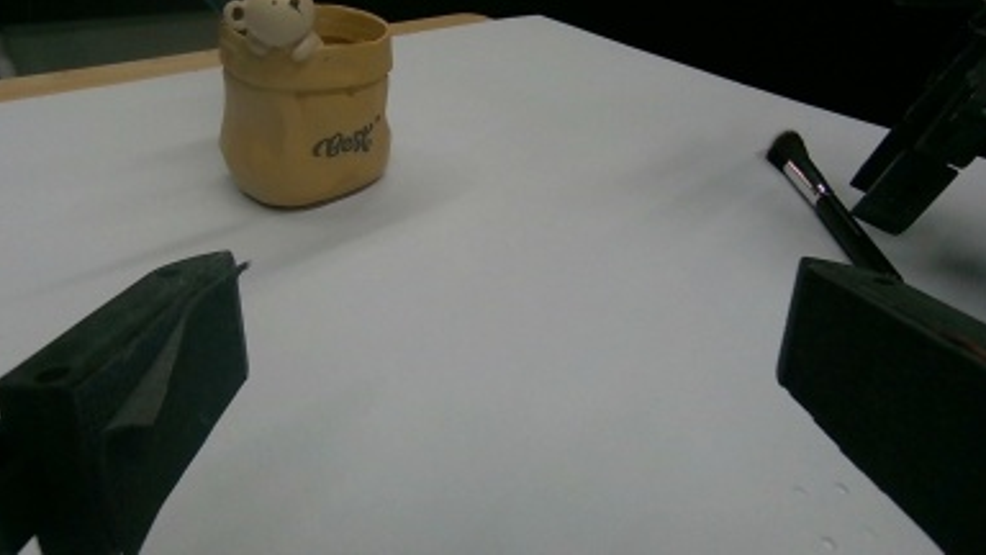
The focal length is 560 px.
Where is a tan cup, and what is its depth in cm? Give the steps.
Location: (304, 129)
Edge pixels: (223, 108), (382, 104)
Size in the image = sqrt((382 - 223)**2 + (108 - 104)**2) = 159 px
Actual size ~ 7.3 cm
Distance = focal length * actual size / size in the image = 560 * 7.3 / 159 = 25.7 cm
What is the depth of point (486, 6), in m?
1.456
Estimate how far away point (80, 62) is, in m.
1.404
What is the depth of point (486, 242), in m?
0.265
